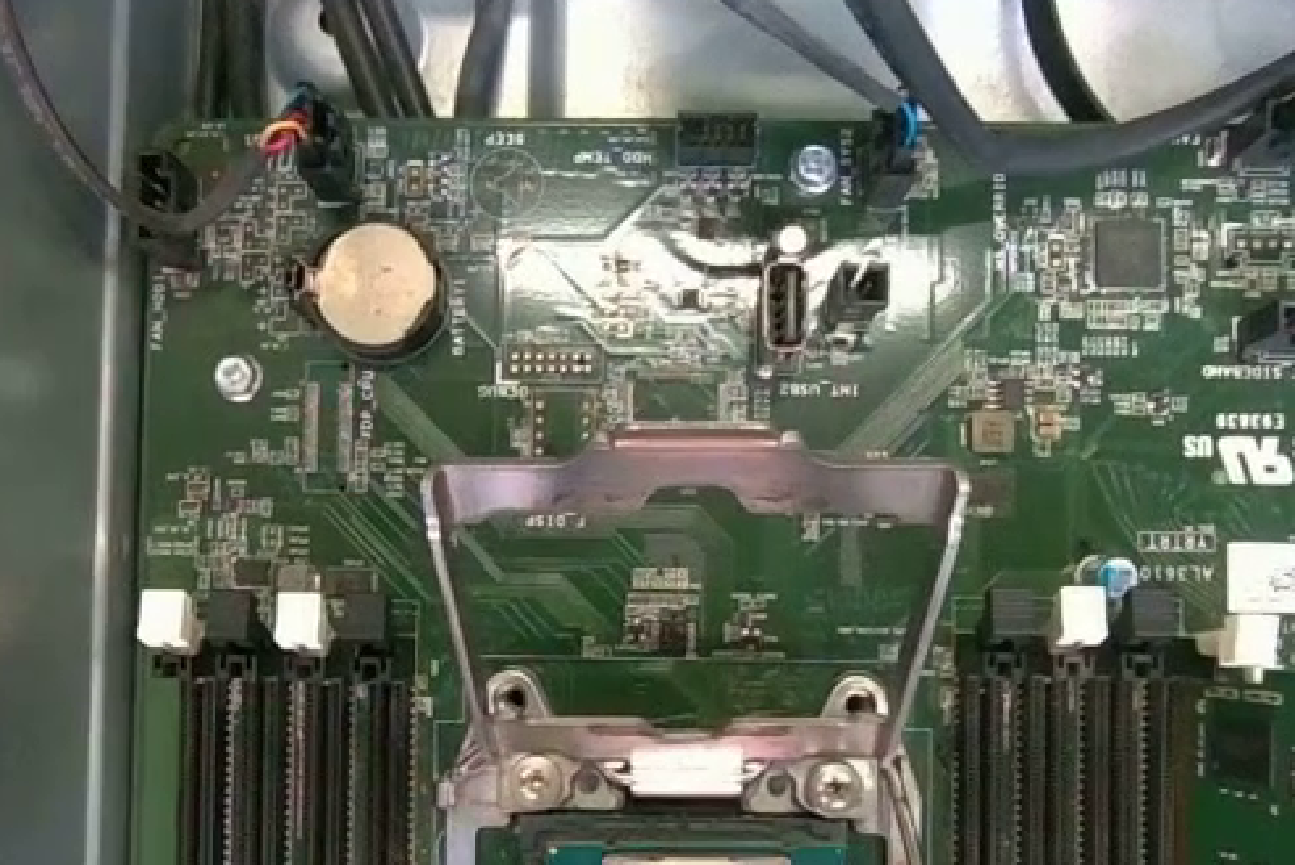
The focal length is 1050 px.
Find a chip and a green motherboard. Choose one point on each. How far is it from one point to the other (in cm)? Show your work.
Chip: pixel (1125, 240), depth: about 16.9 cm
Green motherboard: pixel (1196, 366), depth: about 16.9 cm
Difference in the image plane: about 2.4 cm
Depth difference = 16.9 - 16.9 = 0.0 cm
Straight-line distance = sqrt(difference in the image plane^2 + depth difference^2) = sqrt(2.4^2 + 0.0^2) = 2.4 cm
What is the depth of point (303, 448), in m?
0.171
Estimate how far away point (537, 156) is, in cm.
17.2
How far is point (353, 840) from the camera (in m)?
0.167
